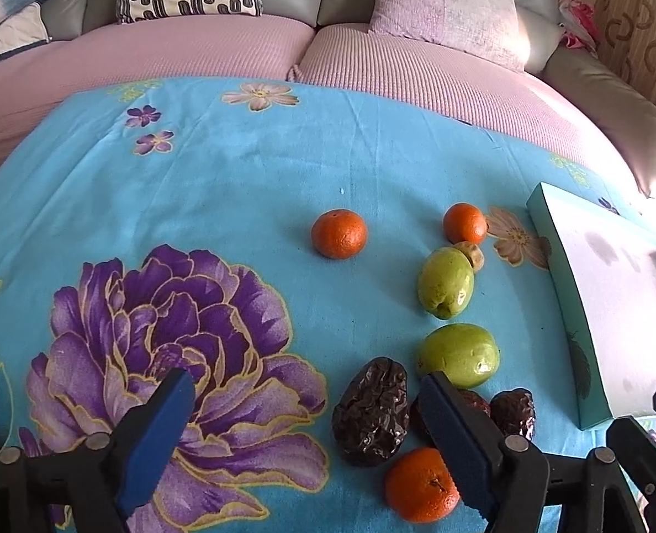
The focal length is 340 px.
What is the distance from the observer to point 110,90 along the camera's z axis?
0.336 m

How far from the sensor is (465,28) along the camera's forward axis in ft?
1.965

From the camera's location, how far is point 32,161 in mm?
237

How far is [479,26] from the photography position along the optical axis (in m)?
0.594

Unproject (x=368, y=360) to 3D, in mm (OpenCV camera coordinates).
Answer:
(23, 52, 184)

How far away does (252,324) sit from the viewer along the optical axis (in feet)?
0.606

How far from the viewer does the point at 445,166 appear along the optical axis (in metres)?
0.319

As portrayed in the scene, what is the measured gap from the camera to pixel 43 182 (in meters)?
0.223

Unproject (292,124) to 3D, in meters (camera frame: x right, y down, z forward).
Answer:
(-0.034, -0.143, 0.320)

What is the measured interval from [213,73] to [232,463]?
0.497 meters

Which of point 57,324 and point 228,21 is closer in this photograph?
point 57,324

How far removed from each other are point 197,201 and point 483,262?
0.742 feet

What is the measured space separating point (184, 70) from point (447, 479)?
22.12 inches

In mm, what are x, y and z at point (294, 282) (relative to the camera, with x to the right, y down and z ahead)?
(-21, 10, 208)

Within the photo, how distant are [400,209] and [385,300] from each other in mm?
92

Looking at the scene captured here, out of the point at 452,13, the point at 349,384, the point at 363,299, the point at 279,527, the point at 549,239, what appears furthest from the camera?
the point at 452,13

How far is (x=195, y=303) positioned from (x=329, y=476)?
121 millimetres

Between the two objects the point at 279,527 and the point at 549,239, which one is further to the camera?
the point at 549,239

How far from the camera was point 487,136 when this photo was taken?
15.03 inches

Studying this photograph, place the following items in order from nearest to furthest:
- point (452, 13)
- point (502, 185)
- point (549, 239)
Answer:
1. point (549, 239)
2. point (502, 185)
3. point (452, 13)

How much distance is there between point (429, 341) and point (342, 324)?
52 mm

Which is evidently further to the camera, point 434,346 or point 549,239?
point 549,239

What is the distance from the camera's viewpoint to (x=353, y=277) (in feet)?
0.715
